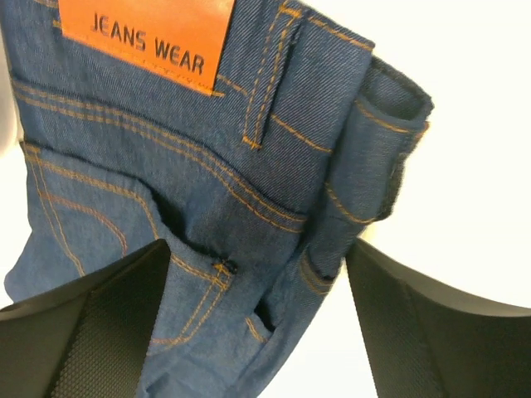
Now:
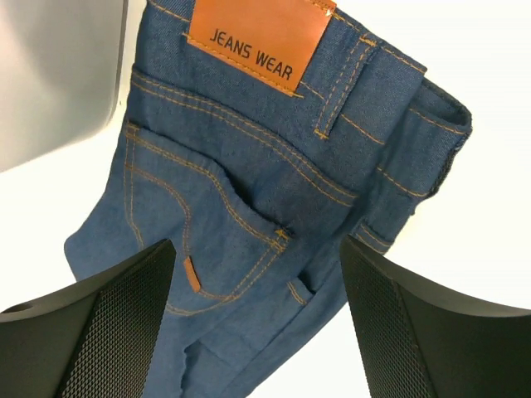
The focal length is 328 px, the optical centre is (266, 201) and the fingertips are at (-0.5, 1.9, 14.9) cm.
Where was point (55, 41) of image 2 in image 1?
out of view
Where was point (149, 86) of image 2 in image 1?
[35, 96]
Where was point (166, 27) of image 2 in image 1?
[30, 17]
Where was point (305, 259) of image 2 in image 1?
[258, 294]
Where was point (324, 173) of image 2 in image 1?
[260, 193]
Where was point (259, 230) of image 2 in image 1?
[194, 265]
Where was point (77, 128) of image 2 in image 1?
out of view
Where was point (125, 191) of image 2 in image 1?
[50, 221]
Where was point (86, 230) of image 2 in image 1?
[22, 265]
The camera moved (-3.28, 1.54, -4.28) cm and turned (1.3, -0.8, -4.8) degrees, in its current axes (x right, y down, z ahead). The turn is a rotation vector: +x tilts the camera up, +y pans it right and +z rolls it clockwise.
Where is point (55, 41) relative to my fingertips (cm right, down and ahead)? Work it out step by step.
In image 1: out of view, so can't triangulate
Depth ~ 17.9 cm
Right of the camera ~ -11.8 cm
Down from the camera ~ -8.9 cm
Offset = (right, down, depth) - fingertips = (-11.8, -8.9, 17.9) - (-0.5, 1.9, 14.9) = (-11.3, -10.8, 3.0) cm
Would closing now pinch that exact spot? no
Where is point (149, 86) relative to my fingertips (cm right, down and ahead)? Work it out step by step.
In image 1: (35, 96)
Lens distortion: small
With the camera's turn undone = (35, 96) rotated by (-1.3, 0.8, 4.8) degrees = (53, 87)
Disparity in x = 53 - 149 = -96 px
Pixels from centre = 53 - 266 = -213 px
Depth = (focal length * move right - pixels from centre * move ahead) / disparity = (328 * (-3.28) - (-213) * (-4.28)) / (-96) = (-1075.84 - 911.64) / (-96) = -1987.48 / (-96) = 20.7 cm
Right of the camera ~ -7.5 cm
Down from the camera ~ -7.4 cm
Offset = (right, down, depth) - fingertips = (-7.5, -7.4, 20.7) - (-0.5, 1.9, 14.9) = (-7.0, -9.3, 5.8) cm
Would closing now pinch that exact spot? no
